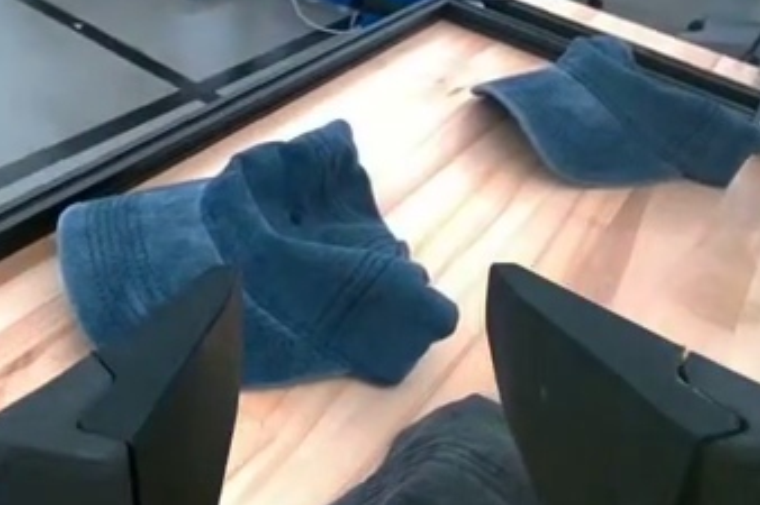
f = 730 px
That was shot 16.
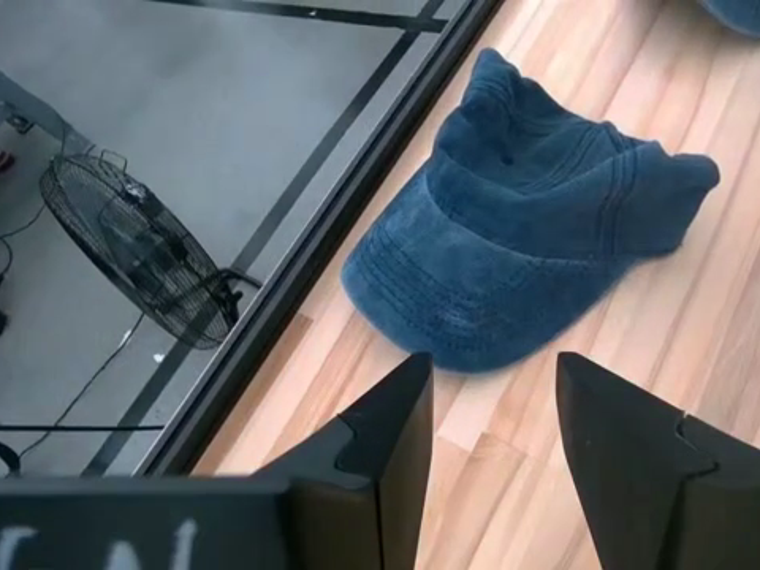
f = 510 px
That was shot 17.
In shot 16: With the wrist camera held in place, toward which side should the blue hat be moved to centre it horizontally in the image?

Right

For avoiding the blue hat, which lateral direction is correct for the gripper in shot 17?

Left

